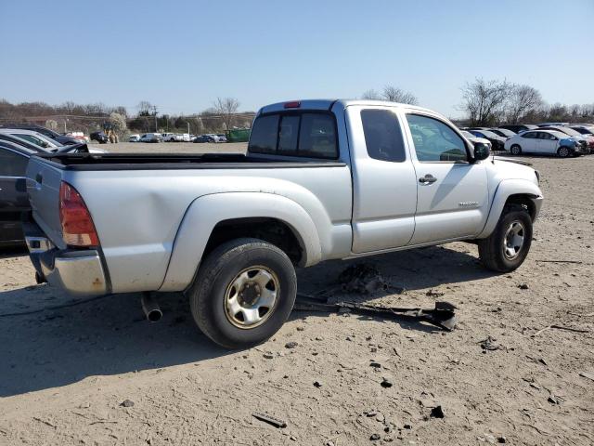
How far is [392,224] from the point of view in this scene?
4.55m

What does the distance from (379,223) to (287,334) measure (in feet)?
4.35

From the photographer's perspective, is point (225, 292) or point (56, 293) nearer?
point (225, 292)

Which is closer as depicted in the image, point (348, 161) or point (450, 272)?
point (348, 161)

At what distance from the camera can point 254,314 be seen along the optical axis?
3.75 m

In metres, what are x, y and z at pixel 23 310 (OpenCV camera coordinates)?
(-2.55, 0.82, 4.46)

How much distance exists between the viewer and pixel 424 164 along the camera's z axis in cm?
478

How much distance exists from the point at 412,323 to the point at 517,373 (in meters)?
1.03

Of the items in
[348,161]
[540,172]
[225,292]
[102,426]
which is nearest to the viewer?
[102,426]

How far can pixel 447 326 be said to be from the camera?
13.7ft

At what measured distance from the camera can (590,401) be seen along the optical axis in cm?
314

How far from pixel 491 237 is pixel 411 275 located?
1.02 meters

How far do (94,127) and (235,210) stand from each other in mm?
72356

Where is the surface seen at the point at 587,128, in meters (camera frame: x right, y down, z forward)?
(20.95, -6.80, 34.62)

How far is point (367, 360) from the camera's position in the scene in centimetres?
365

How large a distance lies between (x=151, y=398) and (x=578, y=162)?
2581 cm

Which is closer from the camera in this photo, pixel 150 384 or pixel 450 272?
pixel 150 384

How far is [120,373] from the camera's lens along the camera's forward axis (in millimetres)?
3420

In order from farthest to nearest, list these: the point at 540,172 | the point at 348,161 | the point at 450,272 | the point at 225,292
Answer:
the point at 540,172 > the point at 450,272 > the point at 348,161 > the point at 225,292

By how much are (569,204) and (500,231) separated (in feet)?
21.2

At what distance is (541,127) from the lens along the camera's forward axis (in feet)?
111

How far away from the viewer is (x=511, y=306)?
188 inches

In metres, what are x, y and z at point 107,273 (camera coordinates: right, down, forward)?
(-1.24, 0.33, 3.14)
